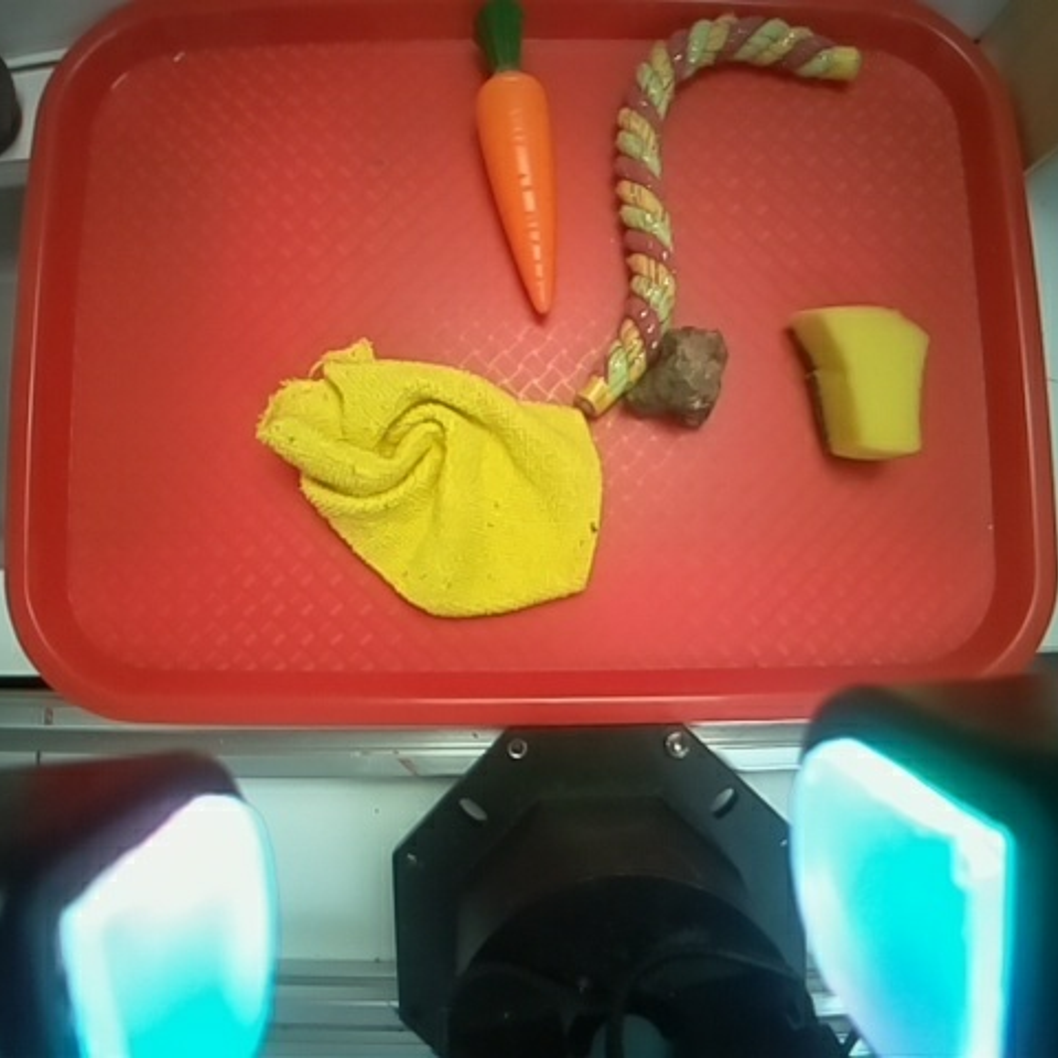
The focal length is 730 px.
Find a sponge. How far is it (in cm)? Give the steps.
Pixel: (867, 380)
Edge pixels: (859, 307), (859, 459)
Span in the image = 459 - 307 = 152 px
Real span ≈ 5.6 cm
Distance from the camera = focal length × real span / span in the image = 730 × 5.6 / 152 = 26.9 cm
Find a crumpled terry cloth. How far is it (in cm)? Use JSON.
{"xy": [450, 481], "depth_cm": 26.7}
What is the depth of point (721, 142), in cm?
29.2
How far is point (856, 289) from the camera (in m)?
0.291
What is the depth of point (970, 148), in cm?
29.1
